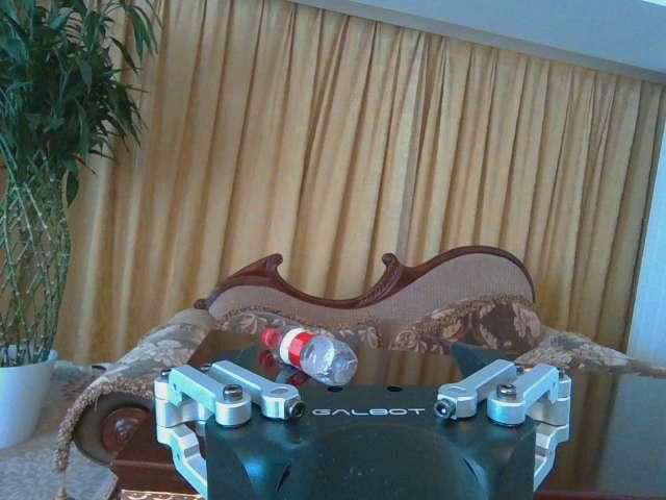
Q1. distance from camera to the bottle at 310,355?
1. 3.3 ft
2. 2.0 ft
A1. 2

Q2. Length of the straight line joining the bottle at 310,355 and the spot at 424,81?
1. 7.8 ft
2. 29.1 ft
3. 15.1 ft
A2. 1

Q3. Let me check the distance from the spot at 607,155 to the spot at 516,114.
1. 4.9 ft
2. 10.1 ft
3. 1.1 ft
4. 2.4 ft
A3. 4

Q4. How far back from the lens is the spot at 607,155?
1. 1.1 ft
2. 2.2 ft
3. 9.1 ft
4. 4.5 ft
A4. 3

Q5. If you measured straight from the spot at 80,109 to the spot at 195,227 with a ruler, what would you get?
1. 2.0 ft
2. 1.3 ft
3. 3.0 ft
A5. 3

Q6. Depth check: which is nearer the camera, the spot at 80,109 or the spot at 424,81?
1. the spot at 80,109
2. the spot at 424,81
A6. 1

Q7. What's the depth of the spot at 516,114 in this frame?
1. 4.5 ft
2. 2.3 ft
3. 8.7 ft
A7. 3

